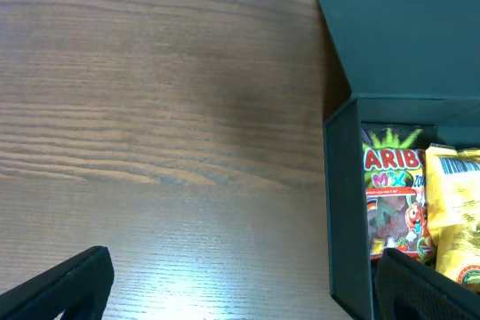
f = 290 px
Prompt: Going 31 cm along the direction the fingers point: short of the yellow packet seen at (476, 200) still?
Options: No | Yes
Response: No

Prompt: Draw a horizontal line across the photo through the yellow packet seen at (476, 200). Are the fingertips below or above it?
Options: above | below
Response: below

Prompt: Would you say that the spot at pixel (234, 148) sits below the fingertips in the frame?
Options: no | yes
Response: no

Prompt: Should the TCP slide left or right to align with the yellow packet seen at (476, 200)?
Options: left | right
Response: right

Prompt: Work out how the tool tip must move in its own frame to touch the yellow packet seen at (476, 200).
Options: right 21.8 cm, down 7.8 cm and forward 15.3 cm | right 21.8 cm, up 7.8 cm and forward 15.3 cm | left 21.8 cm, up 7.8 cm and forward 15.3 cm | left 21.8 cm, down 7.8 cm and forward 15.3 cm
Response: right 21.8 cm, down 7.8 cm and forward 15.3 cm

